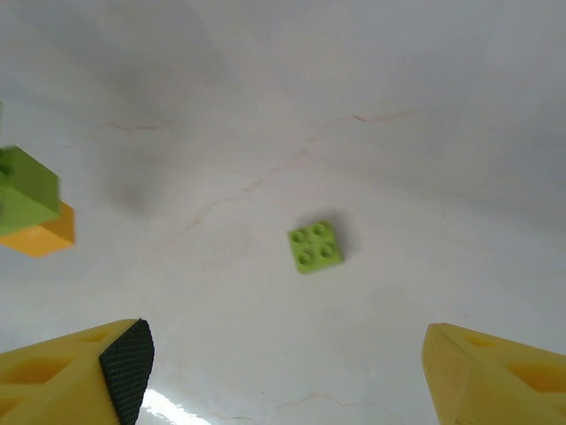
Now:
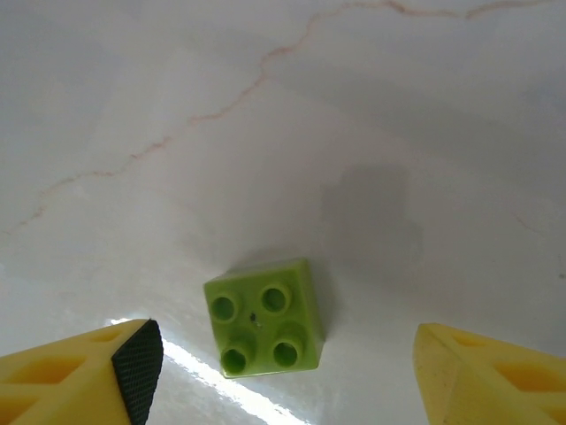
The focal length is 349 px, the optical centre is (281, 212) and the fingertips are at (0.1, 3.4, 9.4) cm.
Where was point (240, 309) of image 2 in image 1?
[304, 237]
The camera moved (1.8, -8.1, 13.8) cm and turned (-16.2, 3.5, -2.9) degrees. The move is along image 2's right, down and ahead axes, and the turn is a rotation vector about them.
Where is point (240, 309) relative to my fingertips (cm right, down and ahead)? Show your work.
Same point in image 1: (304, 237)
Lens distortion: small
Without the rotation = (304, 237) rotated by (16.2, -3.5, 2.9) degrees = (284, 138)
Shift in y = 138 − 309 = -171 px
Pixels from centre = 138 − 212 = -74 px
Depth = (focal length × move down − pixels from centre × move ahead) / shift = (349 × (-8.1) − (-74) × 13.8) / (-171) = (-2826.9 − (-1021.2)) / (-171) = -1805.7 / (-171) = 10.6 cm
Right of the camera = (x − centre x) × depth / focal length = (240 − 281) × 10.6 / 349 = -1.2 cm
Down from the camera = (y − centre y) × depth / focal length = (309 − 212) × 10.6 / 349 = 2.9 cm
From the fingertips = (right, down, depth) − fingertips = (-1.2, 2.9, 10.6) − (0.1, 3.4, 9.4) = (-1.3, -0.5, 1.2) cm
Is that point where the fingertips would close? maybe
